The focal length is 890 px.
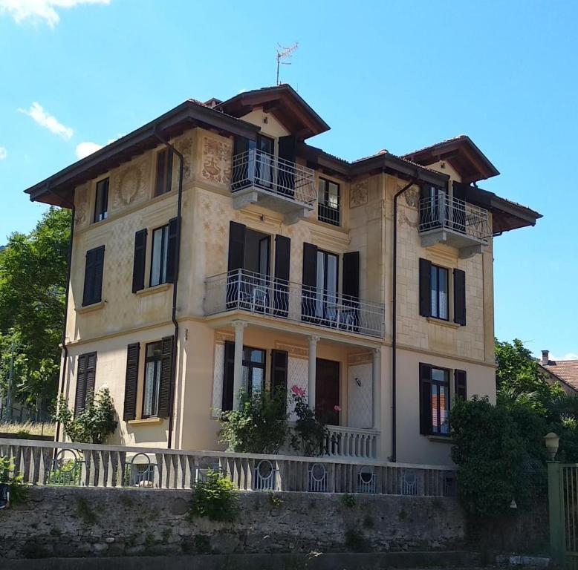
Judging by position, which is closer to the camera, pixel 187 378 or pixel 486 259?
pixel 187 378

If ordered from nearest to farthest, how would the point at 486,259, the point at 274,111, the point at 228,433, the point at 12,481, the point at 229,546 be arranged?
1. the point at 12,481
2. the point at 229,546
3. the point at 228,433
4. the point at 274,111
5. the point at 486,259

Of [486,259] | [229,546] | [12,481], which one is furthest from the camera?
[486,259]

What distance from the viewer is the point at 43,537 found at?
46.8 feet

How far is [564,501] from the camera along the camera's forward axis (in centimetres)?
2075

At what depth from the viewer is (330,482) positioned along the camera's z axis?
19438 millimetres

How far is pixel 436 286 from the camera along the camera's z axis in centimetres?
2744

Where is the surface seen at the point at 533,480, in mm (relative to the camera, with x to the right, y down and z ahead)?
(6243, 5008, 22641)

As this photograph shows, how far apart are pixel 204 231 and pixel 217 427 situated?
4.96 metres

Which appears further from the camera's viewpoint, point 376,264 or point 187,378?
point 376,264

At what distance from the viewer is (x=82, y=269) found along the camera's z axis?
87.2 feet

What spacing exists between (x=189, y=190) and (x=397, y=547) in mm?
10156

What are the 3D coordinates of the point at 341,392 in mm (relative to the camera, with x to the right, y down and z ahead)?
(1521, 3139, 25703)

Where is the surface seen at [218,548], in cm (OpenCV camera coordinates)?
(-132, 490, 1645)

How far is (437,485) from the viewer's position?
21.9m

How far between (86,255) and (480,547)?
13813mm

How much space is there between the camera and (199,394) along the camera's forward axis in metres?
21.6

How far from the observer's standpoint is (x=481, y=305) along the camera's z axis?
2859 cm

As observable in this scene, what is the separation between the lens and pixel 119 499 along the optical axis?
15375 mm

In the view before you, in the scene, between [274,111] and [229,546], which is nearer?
[229,546]

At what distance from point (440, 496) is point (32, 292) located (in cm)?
2163

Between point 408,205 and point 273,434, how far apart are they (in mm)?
9685

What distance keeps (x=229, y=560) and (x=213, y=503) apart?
3.51 ft
